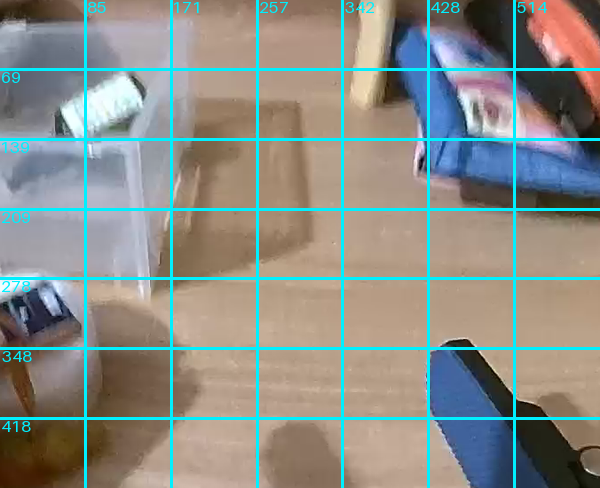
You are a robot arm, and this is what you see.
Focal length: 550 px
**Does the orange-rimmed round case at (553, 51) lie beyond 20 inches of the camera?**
no

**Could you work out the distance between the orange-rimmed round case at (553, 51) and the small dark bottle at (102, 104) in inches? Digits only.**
10.1

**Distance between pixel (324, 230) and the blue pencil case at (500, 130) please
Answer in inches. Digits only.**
4.4

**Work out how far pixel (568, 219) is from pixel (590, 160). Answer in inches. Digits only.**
1.7

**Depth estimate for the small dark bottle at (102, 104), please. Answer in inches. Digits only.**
10.8

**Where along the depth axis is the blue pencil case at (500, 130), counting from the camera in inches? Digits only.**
11.1

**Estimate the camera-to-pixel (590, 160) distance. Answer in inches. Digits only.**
11.5

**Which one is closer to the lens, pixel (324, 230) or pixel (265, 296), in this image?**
pixel (265, 296)

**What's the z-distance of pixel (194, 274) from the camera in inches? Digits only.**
10.0

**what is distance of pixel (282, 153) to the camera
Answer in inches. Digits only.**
13.8

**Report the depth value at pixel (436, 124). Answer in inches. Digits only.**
11.4

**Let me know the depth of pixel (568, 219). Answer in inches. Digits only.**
12.6

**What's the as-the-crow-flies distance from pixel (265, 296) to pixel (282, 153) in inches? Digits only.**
5.2

